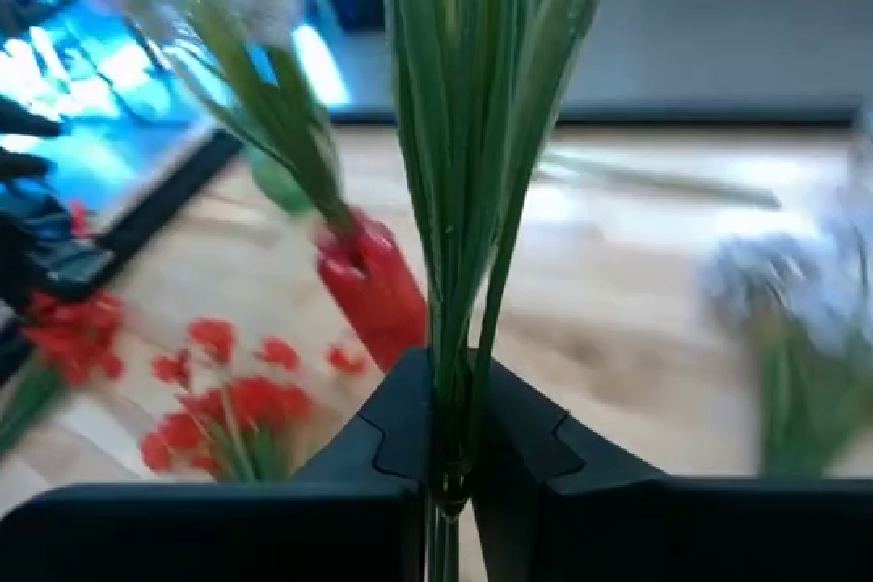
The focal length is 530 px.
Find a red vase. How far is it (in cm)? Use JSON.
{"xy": [362, 265], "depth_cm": 30.3}
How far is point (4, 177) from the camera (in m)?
0.339
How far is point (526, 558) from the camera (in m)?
0.066
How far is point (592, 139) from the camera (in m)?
0.479
